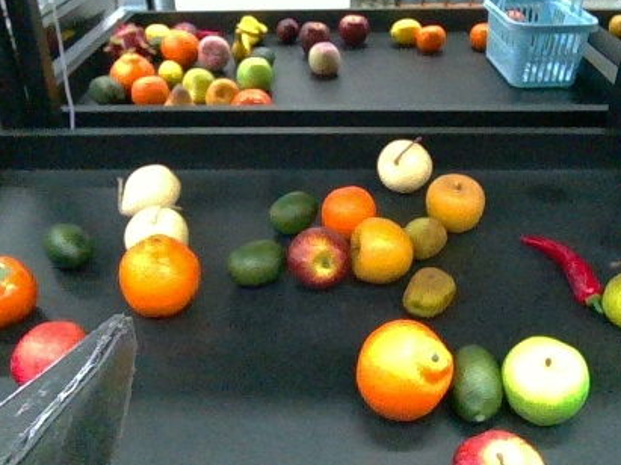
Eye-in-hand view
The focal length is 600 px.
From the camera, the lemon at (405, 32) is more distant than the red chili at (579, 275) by 88.8 centimetres.
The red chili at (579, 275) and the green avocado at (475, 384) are 25.4 centimetres apart.
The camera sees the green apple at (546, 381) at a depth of 56.2 centimetres.
